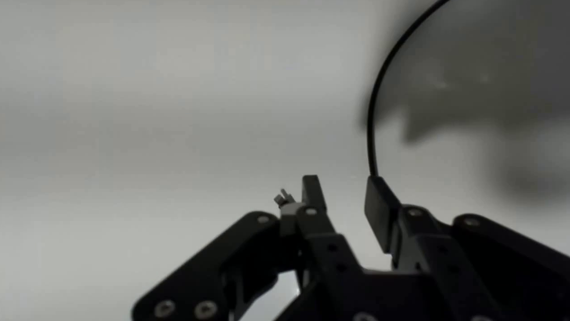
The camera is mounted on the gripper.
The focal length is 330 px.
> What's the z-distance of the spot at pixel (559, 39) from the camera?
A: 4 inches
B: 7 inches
B
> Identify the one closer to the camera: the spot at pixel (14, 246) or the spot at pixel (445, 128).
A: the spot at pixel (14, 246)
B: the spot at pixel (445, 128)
B
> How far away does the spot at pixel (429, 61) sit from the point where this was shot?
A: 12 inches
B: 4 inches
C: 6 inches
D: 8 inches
D
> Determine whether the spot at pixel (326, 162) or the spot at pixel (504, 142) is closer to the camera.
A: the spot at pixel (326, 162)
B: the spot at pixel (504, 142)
B
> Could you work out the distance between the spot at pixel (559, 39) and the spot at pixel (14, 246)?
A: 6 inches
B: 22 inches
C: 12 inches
B
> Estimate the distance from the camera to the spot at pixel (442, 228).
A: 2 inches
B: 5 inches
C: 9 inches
B
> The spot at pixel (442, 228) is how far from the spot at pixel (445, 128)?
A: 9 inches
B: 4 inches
B
